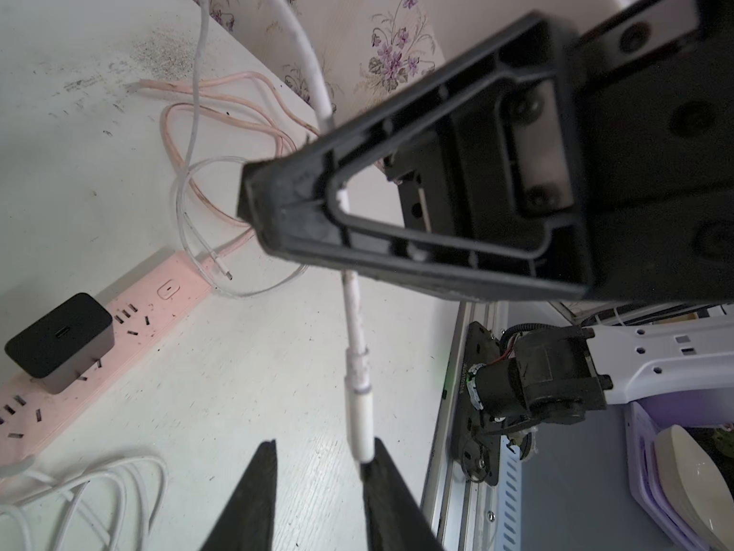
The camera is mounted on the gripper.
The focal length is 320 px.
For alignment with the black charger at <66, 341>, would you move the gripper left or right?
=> left
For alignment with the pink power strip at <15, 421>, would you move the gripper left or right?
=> left
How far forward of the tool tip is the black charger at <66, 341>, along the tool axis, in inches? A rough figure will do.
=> roughly 4 in
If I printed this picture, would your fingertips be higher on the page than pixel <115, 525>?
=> yes
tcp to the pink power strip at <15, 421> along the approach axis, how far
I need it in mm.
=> roughly 78 mm
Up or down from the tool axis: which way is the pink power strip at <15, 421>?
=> down
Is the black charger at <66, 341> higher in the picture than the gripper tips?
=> yes
